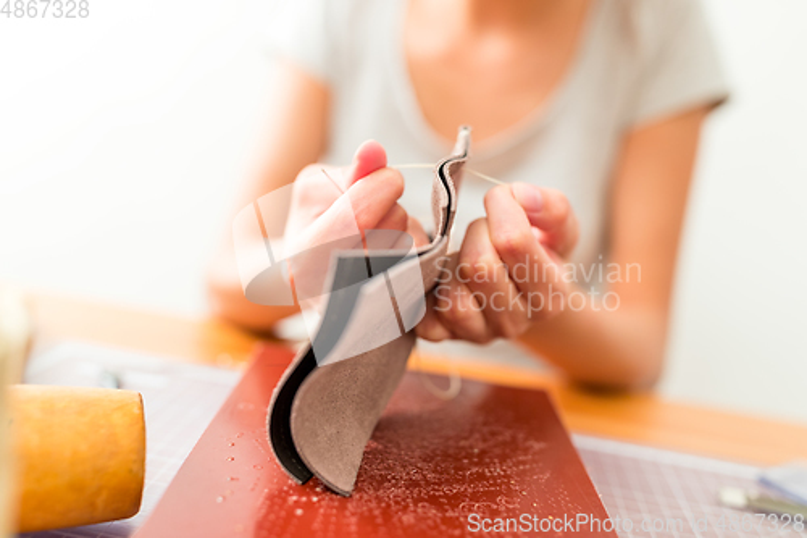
the spot at 307,369 distance from the yellow cylindrical roll located at 76,454 (centimetres) = 11.4
viewer distance to the yellow cylindrical roll (centimetres) = 35.2
the spot at 244,424/the spot at 307,369 farther from lens = spot at 244,424
the spot at 556,214 depth value (centimetres) = 46.2
d(the spot at 244,424, the spot at 476,267) (centimetres) = 16.0
depth reading for the spot at 476,267 (centimetres) = 44.3
